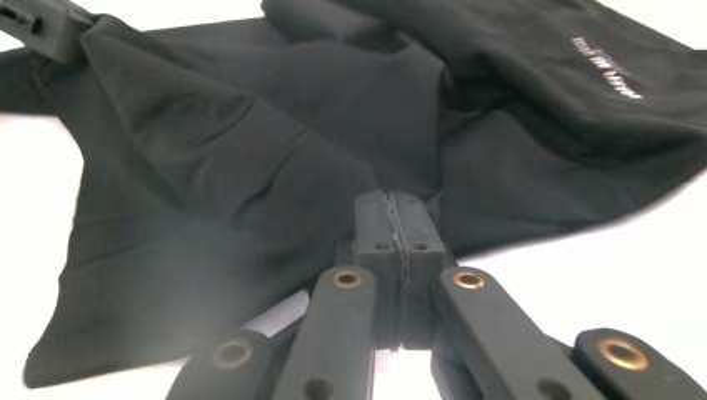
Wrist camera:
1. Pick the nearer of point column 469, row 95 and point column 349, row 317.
point column 349, row 317
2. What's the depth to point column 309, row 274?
126 mm
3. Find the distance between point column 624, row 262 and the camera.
145 mm
